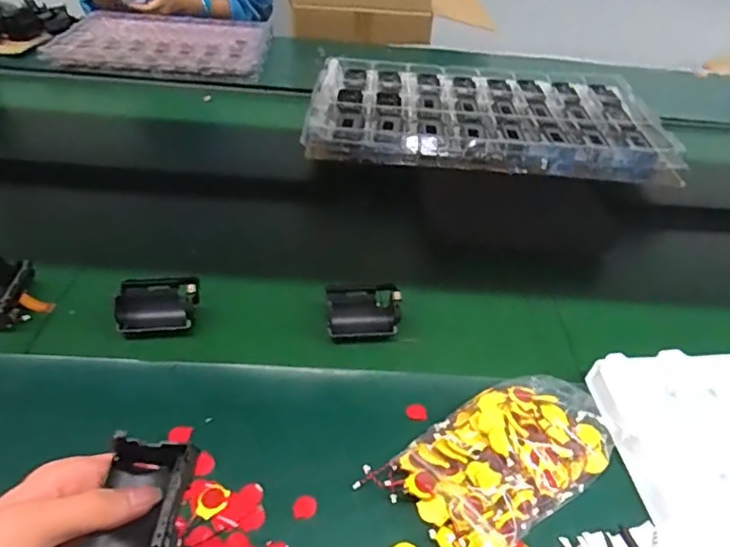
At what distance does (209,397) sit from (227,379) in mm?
20

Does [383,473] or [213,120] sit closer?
[383,473]

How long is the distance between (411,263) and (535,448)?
285 millimetres

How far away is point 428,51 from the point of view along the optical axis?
1.231 metres

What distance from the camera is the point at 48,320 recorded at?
0.545 m

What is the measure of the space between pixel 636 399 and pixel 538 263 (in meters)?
0.242

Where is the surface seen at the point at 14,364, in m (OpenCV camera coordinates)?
(-0.288, 0.074, 0.482)

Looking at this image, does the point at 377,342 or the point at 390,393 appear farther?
the point at 377,342

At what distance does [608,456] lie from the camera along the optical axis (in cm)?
44.1

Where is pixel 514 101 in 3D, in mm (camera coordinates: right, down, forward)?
(230, -265, 872)

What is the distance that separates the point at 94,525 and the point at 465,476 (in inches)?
9.46

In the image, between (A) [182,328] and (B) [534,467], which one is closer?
(B) [534,467]

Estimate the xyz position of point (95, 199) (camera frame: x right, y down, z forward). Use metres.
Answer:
(-0.356, -0.098, 0.770)

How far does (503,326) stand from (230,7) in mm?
1229

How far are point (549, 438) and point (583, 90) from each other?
67.9 centimetres

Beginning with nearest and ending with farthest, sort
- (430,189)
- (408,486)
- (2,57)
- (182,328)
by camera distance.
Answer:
(408,486), (182,328), (430,189), (2,57)

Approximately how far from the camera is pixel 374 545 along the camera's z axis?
0.388 m

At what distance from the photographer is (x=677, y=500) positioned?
1.360ft

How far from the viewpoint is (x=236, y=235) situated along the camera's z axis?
2.583 feet

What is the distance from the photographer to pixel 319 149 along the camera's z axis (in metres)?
0.761

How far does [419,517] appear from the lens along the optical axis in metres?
0.404

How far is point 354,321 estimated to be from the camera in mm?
550

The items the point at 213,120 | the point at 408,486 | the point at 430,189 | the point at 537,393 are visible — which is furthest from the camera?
the point at 213,120
